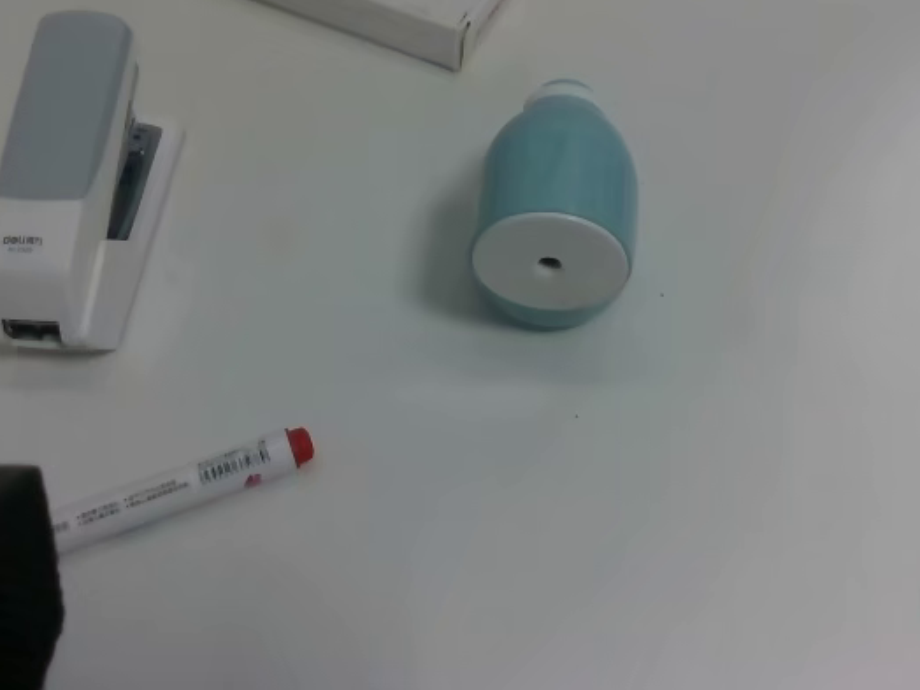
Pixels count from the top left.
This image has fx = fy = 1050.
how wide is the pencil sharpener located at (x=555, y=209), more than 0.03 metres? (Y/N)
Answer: Y.
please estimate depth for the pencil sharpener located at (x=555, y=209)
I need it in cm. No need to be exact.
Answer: Approximately 37 centimetres.
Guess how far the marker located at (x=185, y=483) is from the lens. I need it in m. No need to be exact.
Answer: Approximately 0.40 metres.
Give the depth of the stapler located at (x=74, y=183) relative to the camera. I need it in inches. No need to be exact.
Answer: Approximately 16 inches.
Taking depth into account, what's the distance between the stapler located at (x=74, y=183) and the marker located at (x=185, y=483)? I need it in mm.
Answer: Approximately 121 millimetres.
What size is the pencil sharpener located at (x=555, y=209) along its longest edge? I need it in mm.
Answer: Approximately 102 millimetres.
